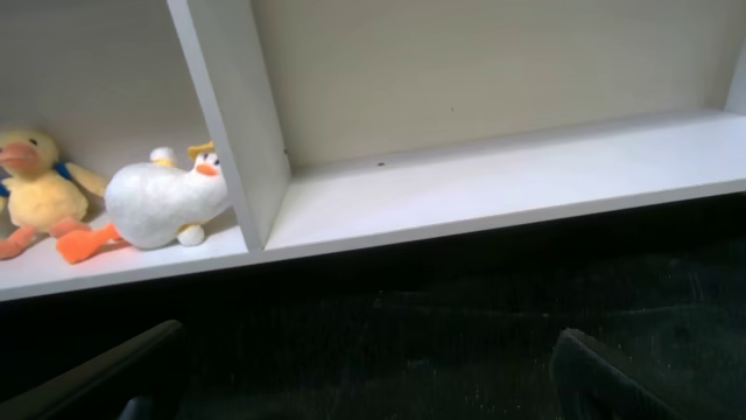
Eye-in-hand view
Should the camera pan left to bring the yellow plush duck at pixel 44,200 to the centre of the shot?
yes
If the picture were rotated 270 degrees clockwise, would the yellow plush duck at pixel 44,200 appear above or below the white plush duck at pixel 164,200?
below
